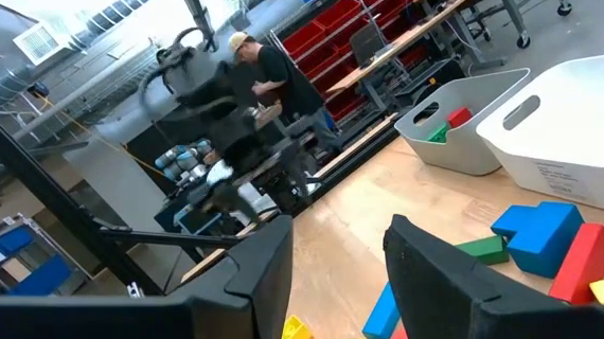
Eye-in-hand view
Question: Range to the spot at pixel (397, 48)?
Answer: Roughly 3.19 m.

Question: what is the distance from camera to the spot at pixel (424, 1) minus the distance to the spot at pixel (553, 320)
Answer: Roughly 3.42 m.

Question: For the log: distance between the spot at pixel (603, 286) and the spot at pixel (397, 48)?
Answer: Roughly 3.27 m.

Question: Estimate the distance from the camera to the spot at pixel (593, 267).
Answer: Roughly 0.25 m.

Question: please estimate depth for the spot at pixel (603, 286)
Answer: Roughly 0.24 m.

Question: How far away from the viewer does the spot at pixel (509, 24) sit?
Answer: Roughly 3.75 m.

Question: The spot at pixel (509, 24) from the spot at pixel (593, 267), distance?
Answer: Roughly 4.42 m.

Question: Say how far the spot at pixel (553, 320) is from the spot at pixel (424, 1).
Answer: Roughly 4.03 m.

